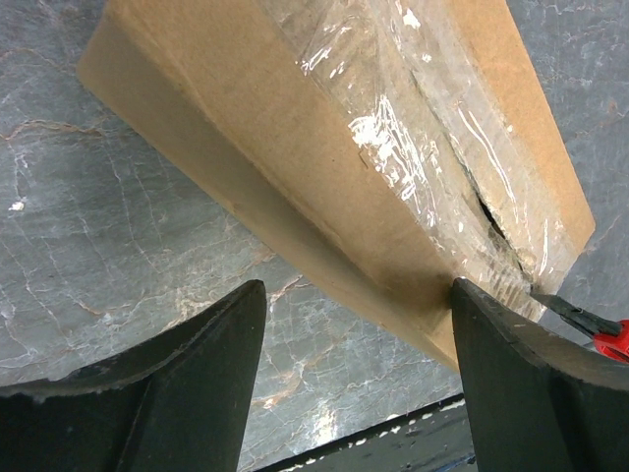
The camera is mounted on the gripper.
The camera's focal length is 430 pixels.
Relative to the hand, does the box at x=262, y=118 fall on the left or right? Left
How far away does the box at x=262, y=118 sit from the point where this was shot in m? 0.095 m
What's the forward offset of the dark slit at x=489, y=215 from the fingertips along the tool axis in m? 0.019 m
